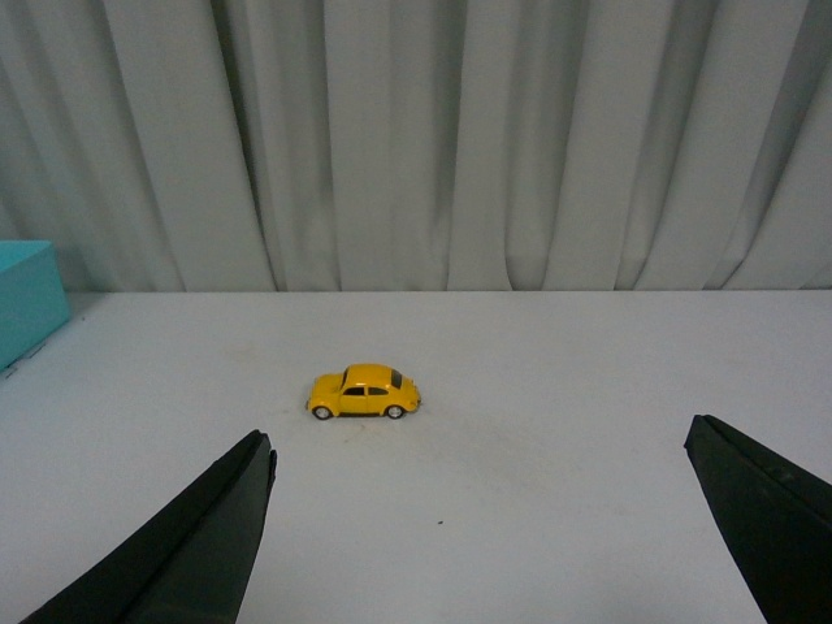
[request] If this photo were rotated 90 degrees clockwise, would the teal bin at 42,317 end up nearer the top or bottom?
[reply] top
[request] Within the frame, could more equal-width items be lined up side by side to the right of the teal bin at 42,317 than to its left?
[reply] yes
